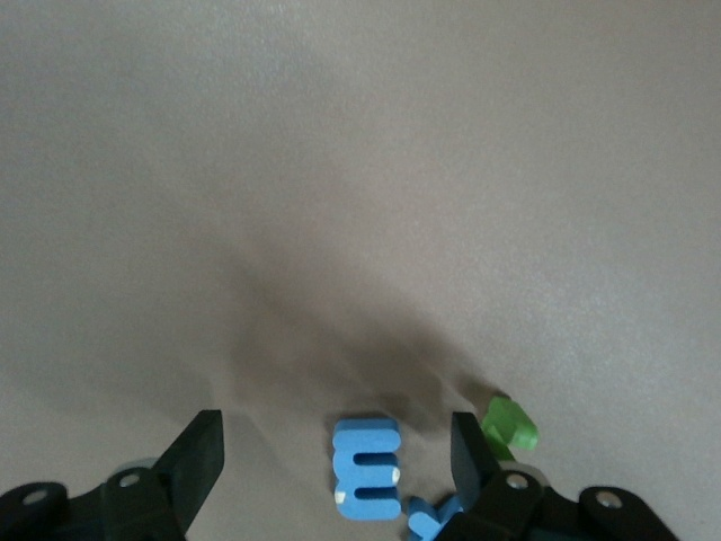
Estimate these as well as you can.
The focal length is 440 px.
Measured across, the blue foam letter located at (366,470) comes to 0.023 m.
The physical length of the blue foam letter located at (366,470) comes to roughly 0.037 m.
